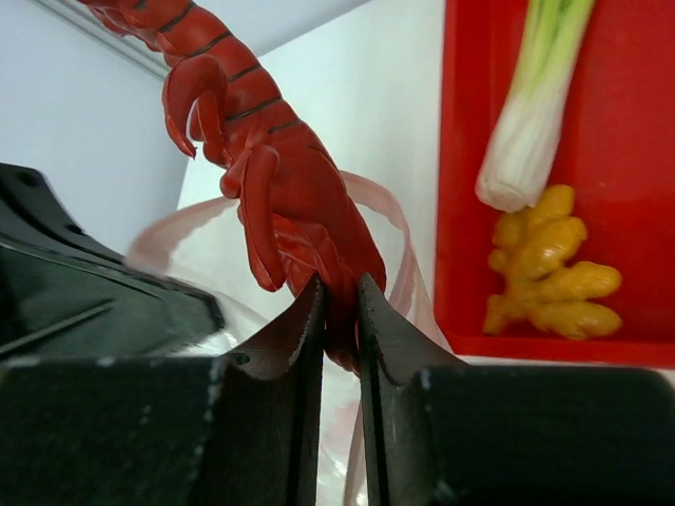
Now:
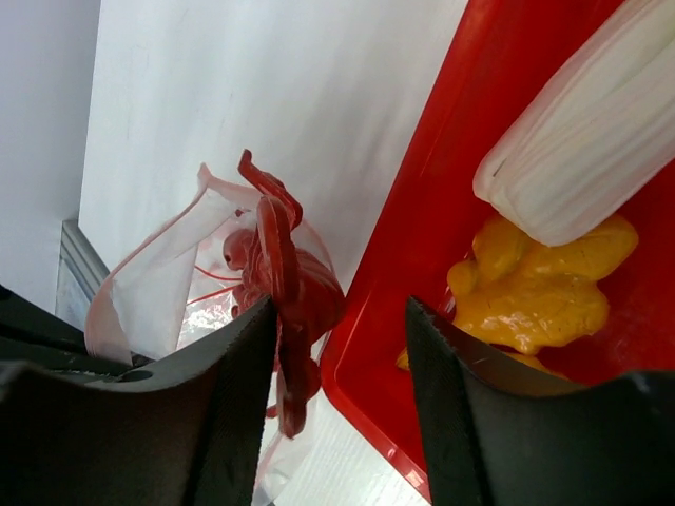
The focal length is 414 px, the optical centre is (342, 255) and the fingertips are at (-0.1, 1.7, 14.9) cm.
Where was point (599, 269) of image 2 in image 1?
[565, 208]
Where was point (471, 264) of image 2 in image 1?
[498, 248]
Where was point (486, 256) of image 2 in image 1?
[504, 237]
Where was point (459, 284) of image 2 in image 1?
[497, 261]
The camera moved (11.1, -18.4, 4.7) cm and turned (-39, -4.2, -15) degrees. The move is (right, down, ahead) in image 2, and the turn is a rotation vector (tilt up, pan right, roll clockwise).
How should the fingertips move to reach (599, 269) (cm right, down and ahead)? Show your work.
Match in image 1: (565, 208)
Lens distortion: small
With the camera's turn undone = (565, 208) rotated by (39, 4.2, 15) degrees = (746, -67)
Parallax in y = -67 - 269 = -336 px
Pixels from centre = -67 - 255 = -322 px
Depth = (focal length * move down - pixels from centre * move ahead) / parallax = (414 * (-18.4) - (-322) * 4.7) / (-336) = (-7617.6 - (-1513.4)) / (-336) = -6104.2 / (-336) = 18.2 cm
Right of the camera: about 11.5 cm
Down from the camera: about 0.6 cm
Offset = (right, down, depth) - fingertips = (11.5, 0.6, 18.2) - (-0.1, 1.7, 14.9) = (11.6, -1.1, 3.3) cm
Between the fingers? no
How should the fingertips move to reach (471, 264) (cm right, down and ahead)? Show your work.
Match in image 1: (498, 248)
Lens distortion: small
With the camera's turn undone = (498, 248) rotated by (39, 4.2, 15) degrees = (620, -27)
Parallax in y = -27 - 264 = -291 px
Pixels from centre = -27 - 255 = -282 px
Depth = (focal length * move down - pixels from centre * move ahead) / parallax = (414 * (-18.4) - (-282) * 4.7) / (-291) = (-7617.6 - (-1325.4)) / (-291) = -6292.2 / (-291) = 21.6 cm
Right of the camera = (x - centre x) * depth / focal length = (471 - 342) * 21.6 / 414 = 6.7 cm
Down from the camera = (y - centre y) * depth / focal length = (264 - 255) * 21.6 / 414 = 0.5 cm
Offset = (right, down, depth) - fingertips = (6.7, 0.5, 21.6) - (-0.1, 1.7, 14.9) = (6.8, -1.2, 6.7) cm
Between the fingers? no
